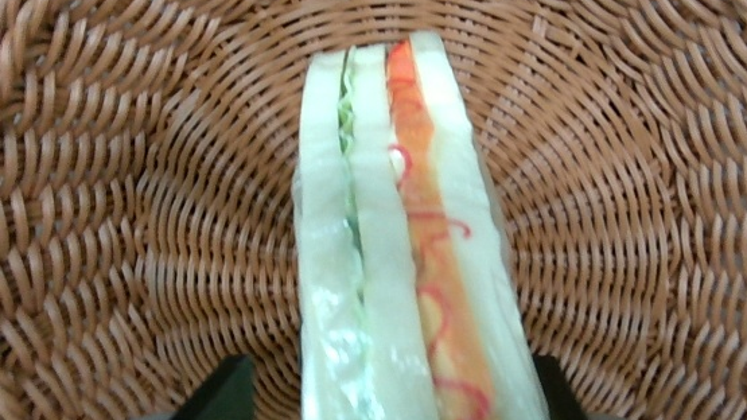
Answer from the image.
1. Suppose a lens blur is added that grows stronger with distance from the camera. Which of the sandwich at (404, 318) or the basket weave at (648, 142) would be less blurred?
The sandwich.
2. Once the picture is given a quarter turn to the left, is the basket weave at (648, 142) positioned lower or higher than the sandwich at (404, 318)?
Higher.
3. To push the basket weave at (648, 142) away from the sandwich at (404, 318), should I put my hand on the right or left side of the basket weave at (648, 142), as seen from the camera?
Left.
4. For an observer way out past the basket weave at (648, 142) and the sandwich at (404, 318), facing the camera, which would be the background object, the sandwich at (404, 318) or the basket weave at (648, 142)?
The sandwich.
